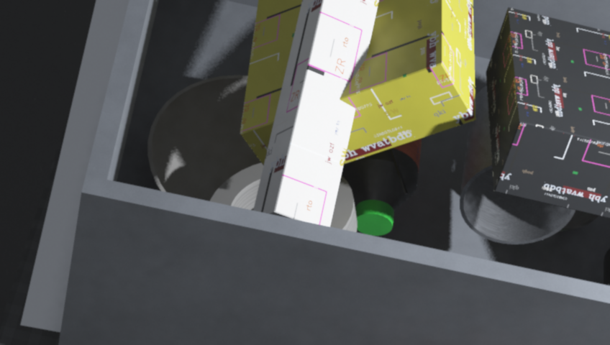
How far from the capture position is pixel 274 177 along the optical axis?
1087 millimetres

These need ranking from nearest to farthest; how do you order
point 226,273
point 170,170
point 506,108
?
point 226,273, point 506,108, point 170,170

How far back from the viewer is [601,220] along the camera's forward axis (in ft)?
4.409

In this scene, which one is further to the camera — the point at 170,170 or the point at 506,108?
the point at 170,170

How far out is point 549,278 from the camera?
1.027 meters

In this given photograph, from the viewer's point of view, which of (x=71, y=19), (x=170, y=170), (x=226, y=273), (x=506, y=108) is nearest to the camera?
(x=226, y=273)

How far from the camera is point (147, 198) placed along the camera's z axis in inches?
39.39

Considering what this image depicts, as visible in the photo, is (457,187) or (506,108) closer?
(506,108)

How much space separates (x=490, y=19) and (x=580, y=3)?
81mm

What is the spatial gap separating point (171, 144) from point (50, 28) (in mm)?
1060

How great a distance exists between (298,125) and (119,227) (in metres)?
0.151

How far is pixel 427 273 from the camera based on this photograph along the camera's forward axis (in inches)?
40.22

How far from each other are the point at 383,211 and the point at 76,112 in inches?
11.05

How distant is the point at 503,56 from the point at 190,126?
268 mm

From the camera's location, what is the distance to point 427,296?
104.3cm

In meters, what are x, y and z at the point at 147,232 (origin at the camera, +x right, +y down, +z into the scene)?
(-0.102, 0.039, 1.021)

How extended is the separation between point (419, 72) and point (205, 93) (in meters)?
0.262

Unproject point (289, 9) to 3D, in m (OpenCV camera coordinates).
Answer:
(-0.012, -0.126, 1.219)

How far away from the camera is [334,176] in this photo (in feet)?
3.589

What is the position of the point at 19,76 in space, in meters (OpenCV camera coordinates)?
(-0.403, -0.136, 2.223)

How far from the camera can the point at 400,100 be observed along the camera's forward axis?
1105 millimetres

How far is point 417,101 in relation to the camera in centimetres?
110.5
